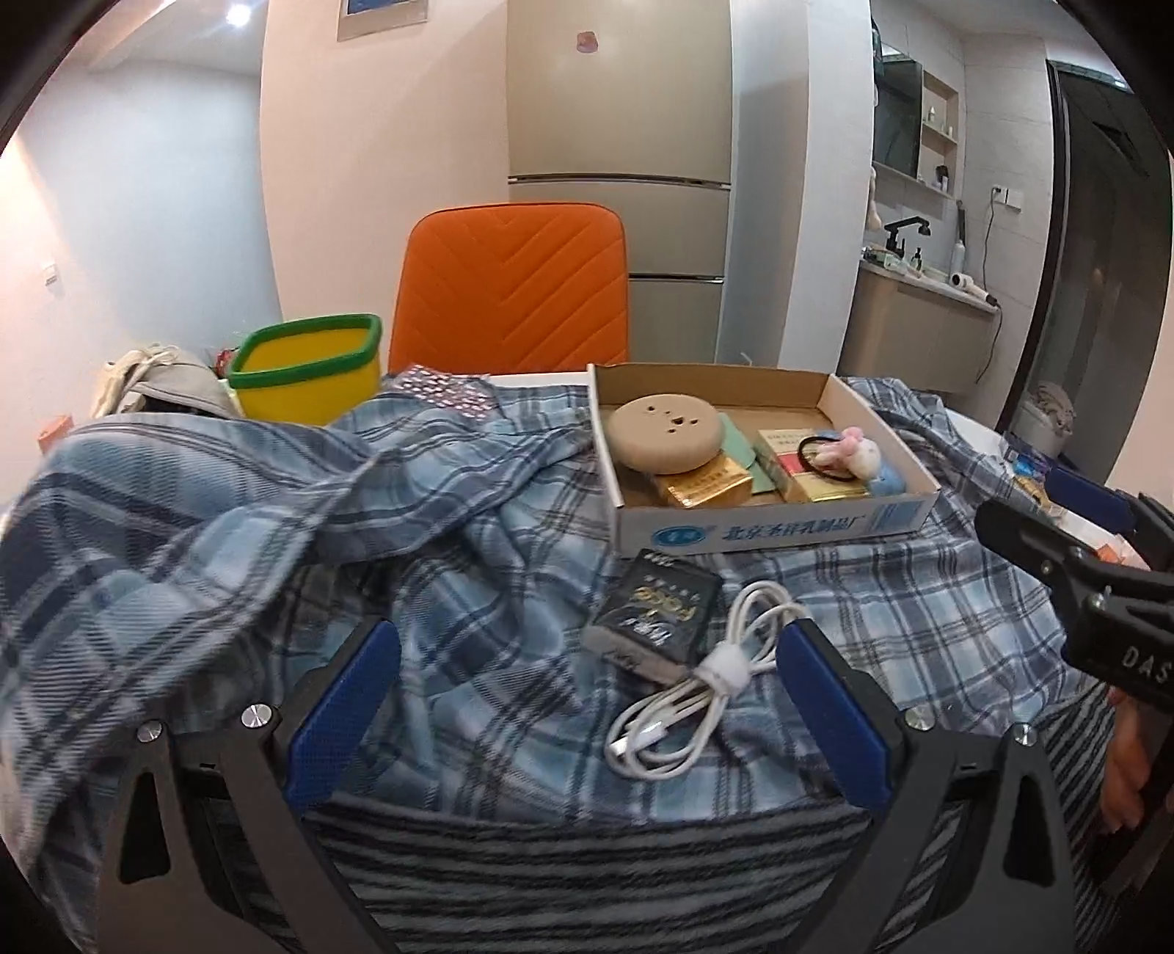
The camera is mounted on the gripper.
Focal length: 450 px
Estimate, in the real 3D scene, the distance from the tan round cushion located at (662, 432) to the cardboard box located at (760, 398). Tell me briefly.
Looks like 16.1 centimetres.
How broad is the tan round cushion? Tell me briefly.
Looks like 7.6 centimetres.
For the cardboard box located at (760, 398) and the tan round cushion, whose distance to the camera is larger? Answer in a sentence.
The cardboard box sits farther back.
